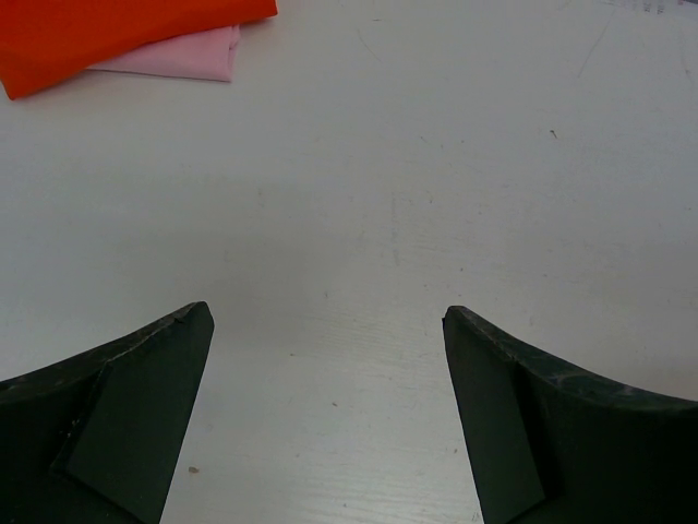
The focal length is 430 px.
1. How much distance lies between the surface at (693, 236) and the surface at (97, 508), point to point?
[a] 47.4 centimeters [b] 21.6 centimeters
a
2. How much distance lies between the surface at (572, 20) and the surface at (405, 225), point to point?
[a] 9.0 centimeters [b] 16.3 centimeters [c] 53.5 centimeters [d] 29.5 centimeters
d
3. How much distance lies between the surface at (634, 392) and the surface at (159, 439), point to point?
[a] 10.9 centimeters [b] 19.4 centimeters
a
